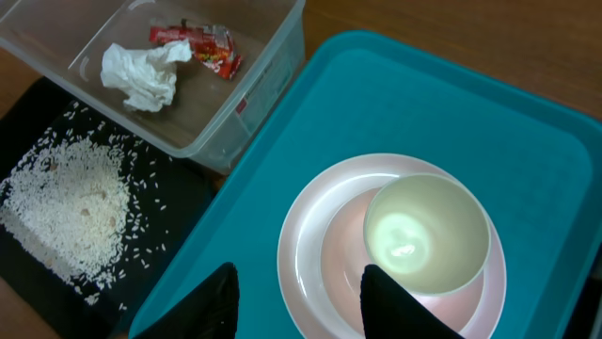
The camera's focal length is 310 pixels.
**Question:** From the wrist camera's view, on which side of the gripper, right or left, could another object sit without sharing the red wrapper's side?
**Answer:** right

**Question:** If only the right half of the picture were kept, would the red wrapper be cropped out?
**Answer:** yes

